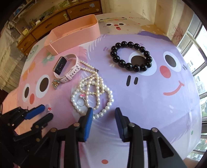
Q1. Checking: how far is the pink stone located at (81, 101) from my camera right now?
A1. 14.2 centimeters

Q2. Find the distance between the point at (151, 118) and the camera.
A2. 11.6 centimeters

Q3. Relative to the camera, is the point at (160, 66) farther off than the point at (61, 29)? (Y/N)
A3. N

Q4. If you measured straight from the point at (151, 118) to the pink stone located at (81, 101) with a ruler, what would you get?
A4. 13.4 centimeters

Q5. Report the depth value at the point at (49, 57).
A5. 20.2 centimeters

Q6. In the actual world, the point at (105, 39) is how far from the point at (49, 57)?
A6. 18.5 centimeters

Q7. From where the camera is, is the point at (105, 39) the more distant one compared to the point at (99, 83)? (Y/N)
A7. Y

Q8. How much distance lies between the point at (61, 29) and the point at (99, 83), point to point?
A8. 28.4 centimeters

